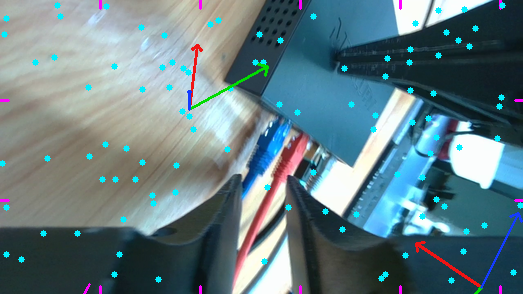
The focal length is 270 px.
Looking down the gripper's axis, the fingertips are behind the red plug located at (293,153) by 1 in.
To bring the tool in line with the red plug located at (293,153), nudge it right.
